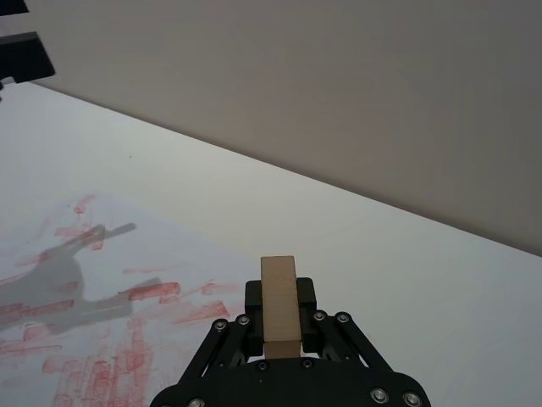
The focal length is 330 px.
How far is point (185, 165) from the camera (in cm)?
43.4
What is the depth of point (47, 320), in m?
0.259
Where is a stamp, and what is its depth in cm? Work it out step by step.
Position in the image: (281, 307)
Edges: (263, 307), (298, 306)
Size in pixels = √((298 - 263)² + (307 - 306)²) = 35 px
Physical size ≈ 1.6 cm
Distance = focal length × physical size / size in pixels = 330 × 1.6 / 35 = 15.1 cm
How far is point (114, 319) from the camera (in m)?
0.260
